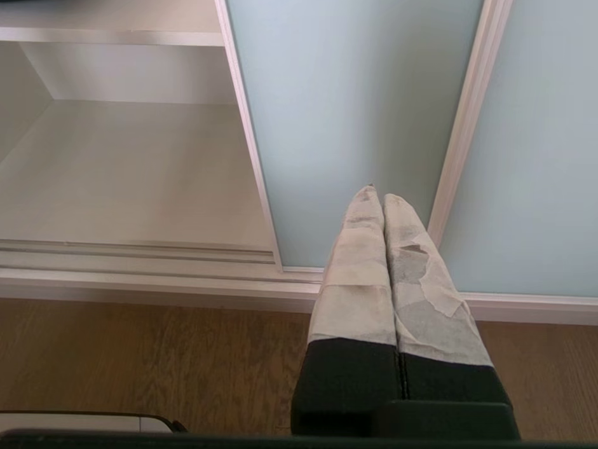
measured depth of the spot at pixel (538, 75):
41.5 cm
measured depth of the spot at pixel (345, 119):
54.0 cm
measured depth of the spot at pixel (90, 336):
89.8 cm
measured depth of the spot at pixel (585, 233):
60.7 cm
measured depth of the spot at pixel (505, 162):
51.4 cm
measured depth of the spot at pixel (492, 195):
56.5 cm
